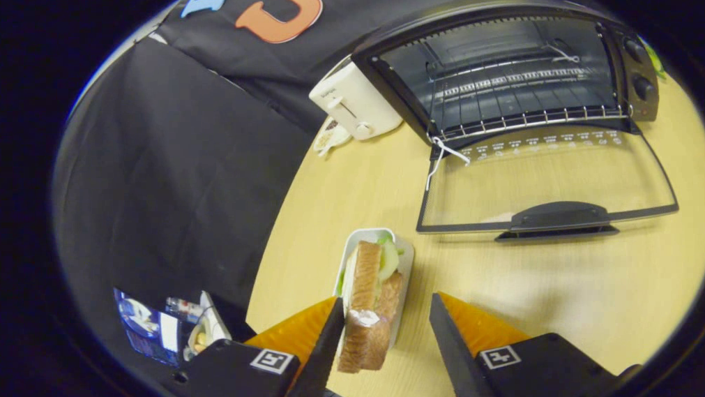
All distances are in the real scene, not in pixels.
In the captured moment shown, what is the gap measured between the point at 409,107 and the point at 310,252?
29.3 centimetres

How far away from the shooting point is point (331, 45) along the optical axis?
0.498 m

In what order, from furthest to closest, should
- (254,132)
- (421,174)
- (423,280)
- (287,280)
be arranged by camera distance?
(254,132)
(287,280)
(421,174)
(423,280)

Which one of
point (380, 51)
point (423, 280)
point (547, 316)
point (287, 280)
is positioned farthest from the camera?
point (287, 280)

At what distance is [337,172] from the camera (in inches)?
17.83

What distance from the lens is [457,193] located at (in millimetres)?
242

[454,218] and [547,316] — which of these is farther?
[454,218]

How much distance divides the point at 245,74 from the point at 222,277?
82.6cm

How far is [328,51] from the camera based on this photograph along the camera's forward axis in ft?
1.700

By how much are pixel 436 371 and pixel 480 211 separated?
19.8 cm

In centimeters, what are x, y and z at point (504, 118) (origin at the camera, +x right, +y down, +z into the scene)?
(17.7, -11.5, 20.8)

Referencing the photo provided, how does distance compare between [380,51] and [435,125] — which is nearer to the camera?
[380,51]

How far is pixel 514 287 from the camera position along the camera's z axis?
144mm

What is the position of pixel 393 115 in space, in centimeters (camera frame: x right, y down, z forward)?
(6.5, -16.2, 35.3)

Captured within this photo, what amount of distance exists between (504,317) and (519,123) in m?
0.246

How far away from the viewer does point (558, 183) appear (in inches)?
6.13

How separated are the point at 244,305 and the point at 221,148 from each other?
64.6 centimetres

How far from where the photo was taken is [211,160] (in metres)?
0.646

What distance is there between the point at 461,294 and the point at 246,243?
73.1cm

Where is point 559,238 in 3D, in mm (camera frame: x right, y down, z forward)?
(182, 39, 132)

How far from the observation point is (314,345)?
8.0cm

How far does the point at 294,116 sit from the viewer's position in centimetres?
79.0
